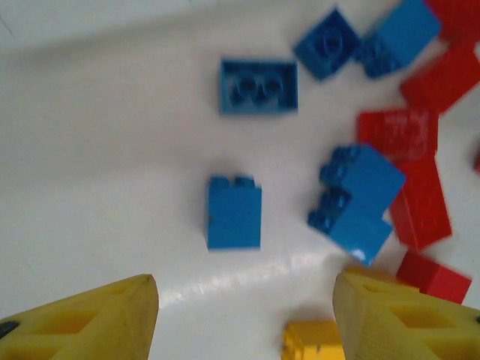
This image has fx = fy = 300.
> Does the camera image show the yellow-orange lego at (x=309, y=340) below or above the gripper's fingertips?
Below
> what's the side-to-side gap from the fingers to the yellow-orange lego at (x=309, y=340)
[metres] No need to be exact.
Right 0.04 m
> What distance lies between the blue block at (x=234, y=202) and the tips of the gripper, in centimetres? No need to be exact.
8 cm
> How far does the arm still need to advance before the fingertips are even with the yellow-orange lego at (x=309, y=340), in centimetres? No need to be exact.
6 cm
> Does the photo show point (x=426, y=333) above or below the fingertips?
Below
